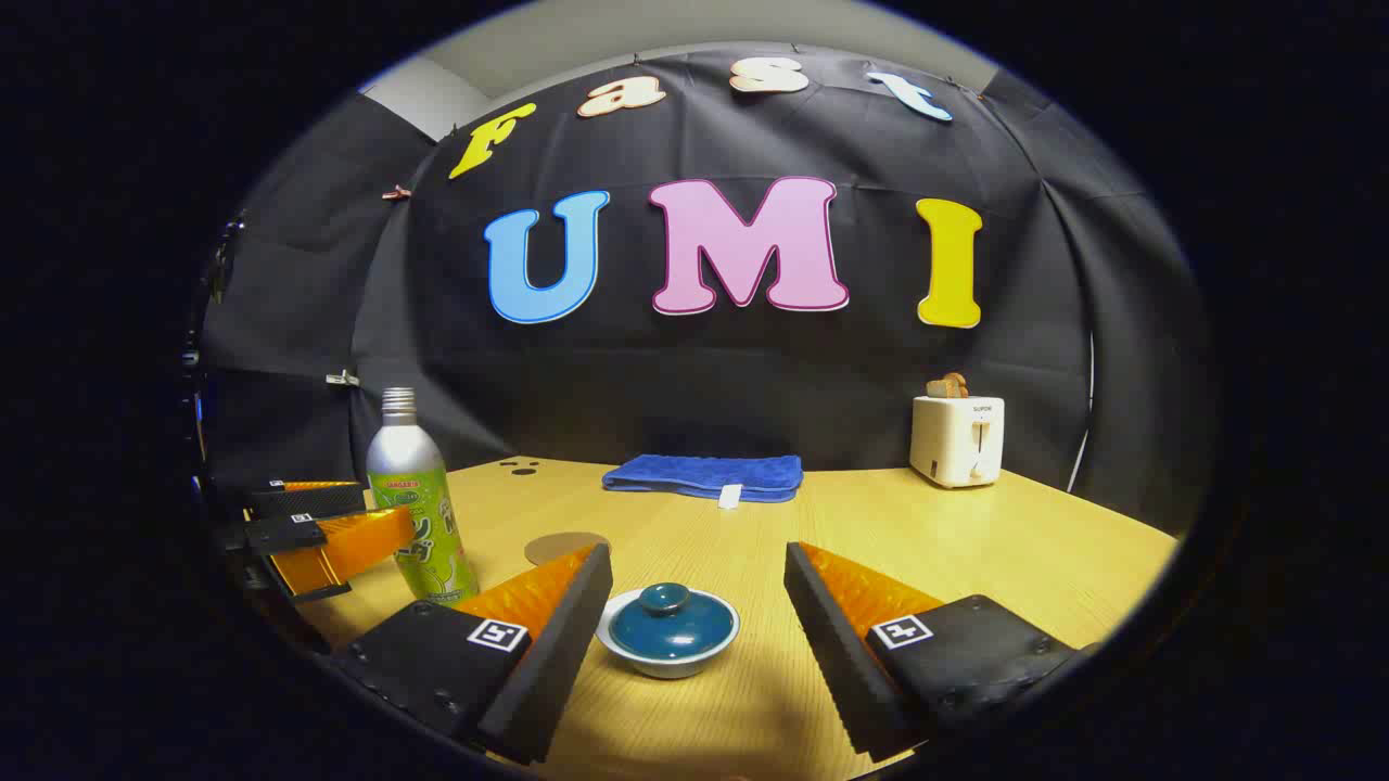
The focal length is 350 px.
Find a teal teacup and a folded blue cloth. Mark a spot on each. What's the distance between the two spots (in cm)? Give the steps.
Teal teacup: pixel (668, 629), depth ≈ 13.8 cm
Folded blue cloth: pixel (704, 475), depth ≈ 64.3 cm
Gap in the image plane ≈ 4.2 cm
Depth gap = 64.3 - 13.8 = 50.5 cm
Total distance = sqrt(gap in the image plane^2 + depth gap^2) = sqrt(4.2^2 + 50.5^2) = 50.7 cm
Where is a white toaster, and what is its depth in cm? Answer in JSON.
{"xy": [957, 439], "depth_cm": 45.5}
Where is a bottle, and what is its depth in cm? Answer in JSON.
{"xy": [418, 499], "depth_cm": 16.9}
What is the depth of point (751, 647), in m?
0.185
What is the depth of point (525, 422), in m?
0.844
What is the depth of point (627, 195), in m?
0.647
